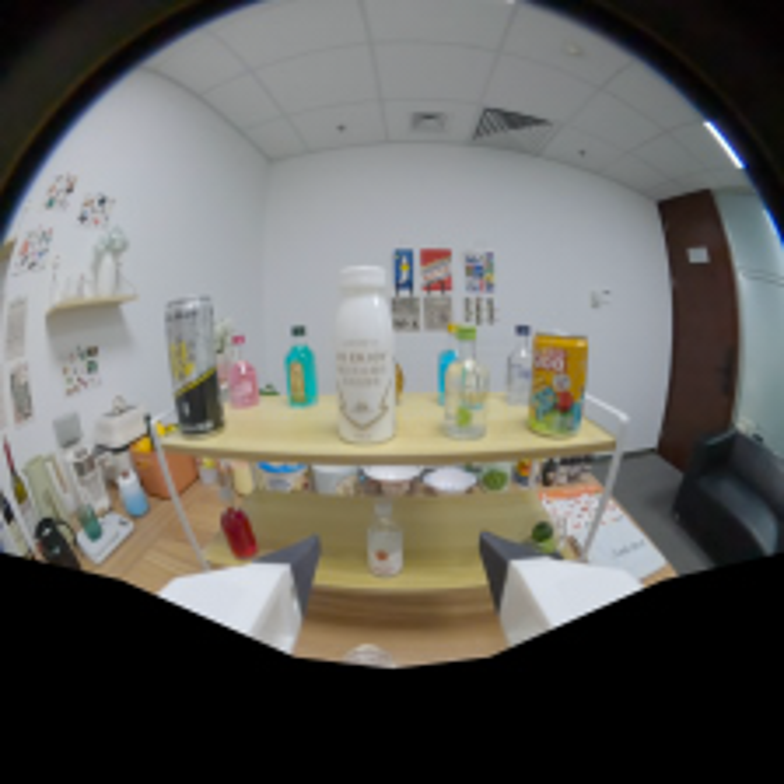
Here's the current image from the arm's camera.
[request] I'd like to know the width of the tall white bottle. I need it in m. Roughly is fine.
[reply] 0.05 meters
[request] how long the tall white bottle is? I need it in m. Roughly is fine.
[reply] 0.15 meters
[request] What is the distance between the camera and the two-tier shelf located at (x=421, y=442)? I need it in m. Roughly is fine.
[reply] 0.26 meters
